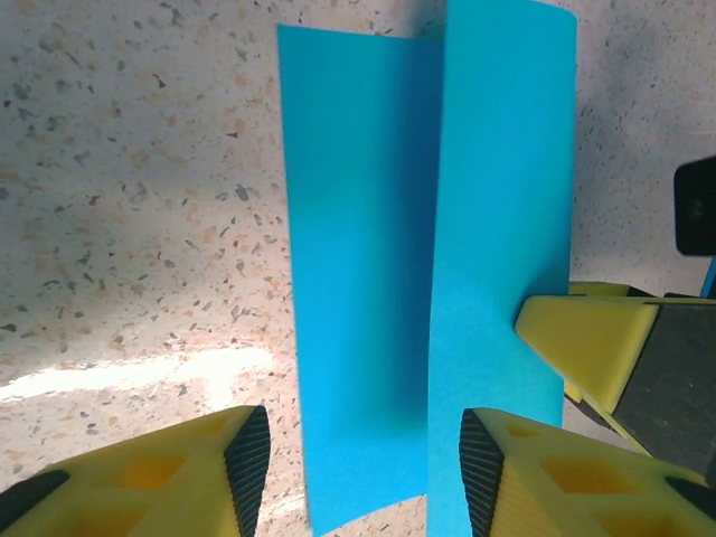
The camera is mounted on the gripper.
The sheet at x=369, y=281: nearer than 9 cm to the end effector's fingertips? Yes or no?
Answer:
Yes.
